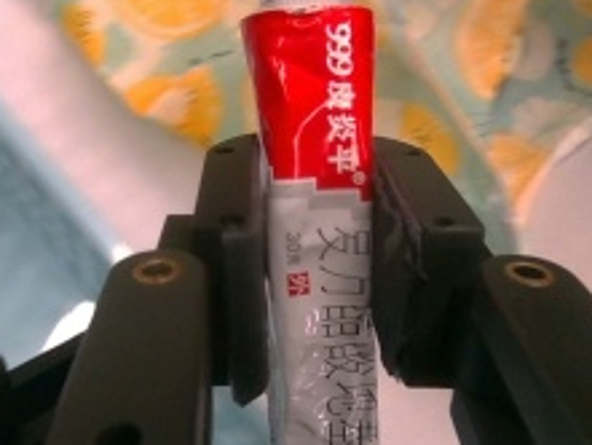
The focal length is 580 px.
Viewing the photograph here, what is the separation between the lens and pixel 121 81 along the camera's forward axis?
237 millimetres

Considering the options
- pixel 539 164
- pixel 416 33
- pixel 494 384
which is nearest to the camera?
pixel 494 384

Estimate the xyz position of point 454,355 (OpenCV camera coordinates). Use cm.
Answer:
(2.3, 2.0, 8.7)

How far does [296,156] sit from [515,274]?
35mm

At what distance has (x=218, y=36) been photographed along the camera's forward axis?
0.251 meters

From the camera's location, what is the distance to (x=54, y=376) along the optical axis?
0.073 metres

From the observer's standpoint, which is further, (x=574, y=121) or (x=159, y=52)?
(x=574, y=121)

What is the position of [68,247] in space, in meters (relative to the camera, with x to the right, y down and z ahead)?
(-0.078, 0.009, 0.197)

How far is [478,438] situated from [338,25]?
0.061 metres

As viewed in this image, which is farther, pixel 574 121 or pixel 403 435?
pixel 574 121

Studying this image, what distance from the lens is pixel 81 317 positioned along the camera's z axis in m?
0.226

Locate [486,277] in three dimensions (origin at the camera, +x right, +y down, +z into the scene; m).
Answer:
(0.026, 0.007, 0.079)

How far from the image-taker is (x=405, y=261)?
3.23 inches

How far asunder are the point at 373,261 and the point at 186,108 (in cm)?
15.1

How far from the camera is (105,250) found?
0.158 meters

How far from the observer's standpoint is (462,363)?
3.35 inches

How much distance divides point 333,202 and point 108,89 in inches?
8.04

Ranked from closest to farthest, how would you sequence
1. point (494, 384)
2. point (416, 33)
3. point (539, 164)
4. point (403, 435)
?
point (494, 384), point (416, 33), point (403, 435), point (539, 164)

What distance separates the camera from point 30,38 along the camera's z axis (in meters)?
0.261

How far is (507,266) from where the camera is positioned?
0.082 m

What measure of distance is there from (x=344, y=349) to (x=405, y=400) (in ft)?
0.546

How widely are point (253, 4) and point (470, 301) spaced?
0.211m

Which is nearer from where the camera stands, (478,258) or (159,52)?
(478,258)
